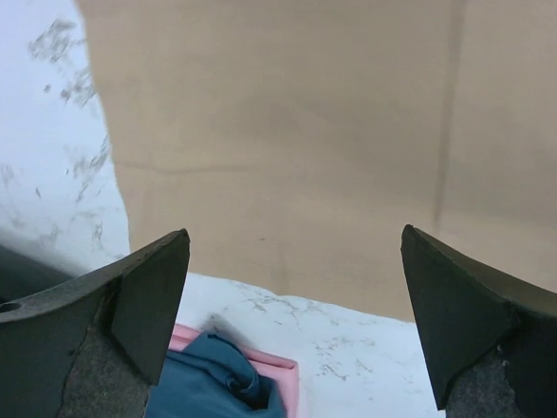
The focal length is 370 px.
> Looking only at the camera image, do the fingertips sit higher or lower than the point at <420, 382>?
Higher
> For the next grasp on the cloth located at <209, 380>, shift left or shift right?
Left
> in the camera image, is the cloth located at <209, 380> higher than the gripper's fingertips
No
